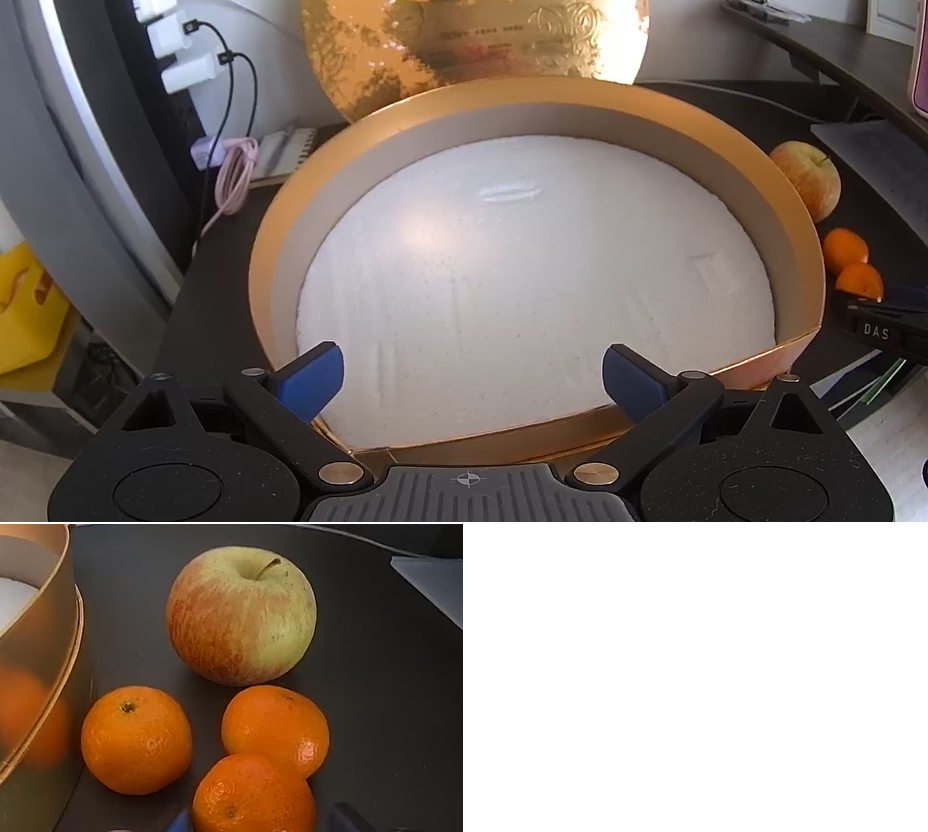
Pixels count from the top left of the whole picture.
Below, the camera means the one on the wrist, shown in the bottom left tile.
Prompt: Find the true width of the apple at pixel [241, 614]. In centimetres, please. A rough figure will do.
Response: 7

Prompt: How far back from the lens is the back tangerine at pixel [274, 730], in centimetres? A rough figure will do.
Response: 17

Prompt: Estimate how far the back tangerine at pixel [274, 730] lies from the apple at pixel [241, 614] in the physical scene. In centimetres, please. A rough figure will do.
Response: 6

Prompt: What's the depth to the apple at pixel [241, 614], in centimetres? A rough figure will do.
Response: 20

